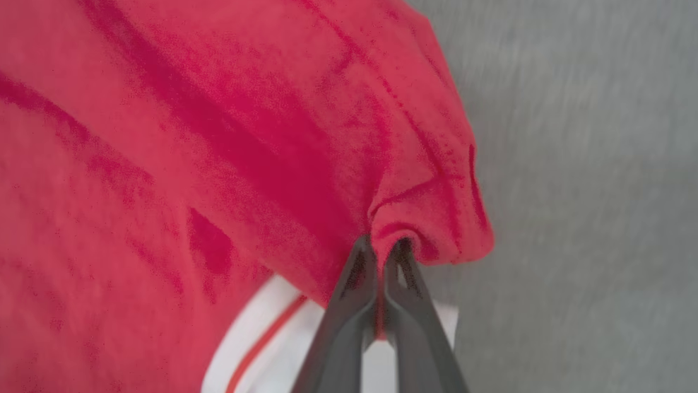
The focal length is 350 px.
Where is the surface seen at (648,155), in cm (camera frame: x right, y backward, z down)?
(11.2, -12.2, -1.5)

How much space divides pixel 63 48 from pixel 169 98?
4.7 centimetres

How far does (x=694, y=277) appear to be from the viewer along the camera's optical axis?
127 mm

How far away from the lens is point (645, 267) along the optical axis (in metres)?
0.128

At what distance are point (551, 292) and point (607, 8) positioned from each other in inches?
4.26

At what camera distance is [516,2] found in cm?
12.0

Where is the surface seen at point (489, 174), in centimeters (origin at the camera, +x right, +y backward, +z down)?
(5.3, -12.8, -0.8)

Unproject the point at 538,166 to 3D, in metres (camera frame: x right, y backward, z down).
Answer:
(0.071, -0.126, -0.011)

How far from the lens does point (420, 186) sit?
0.394 feet

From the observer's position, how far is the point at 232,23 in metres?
0.124

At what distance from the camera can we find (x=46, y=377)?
0.505 feet

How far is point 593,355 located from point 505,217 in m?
0.068

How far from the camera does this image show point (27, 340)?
15.4 cm

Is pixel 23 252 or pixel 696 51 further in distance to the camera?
pixel 23 252

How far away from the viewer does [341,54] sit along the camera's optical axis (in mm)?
119

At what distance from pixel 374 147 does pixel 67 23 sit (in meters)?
0.124

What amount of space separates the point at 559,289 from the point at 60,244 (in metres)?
0.200

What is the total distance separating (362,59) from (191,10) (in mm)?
65

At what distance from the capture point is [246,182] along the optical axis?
0.124 metres
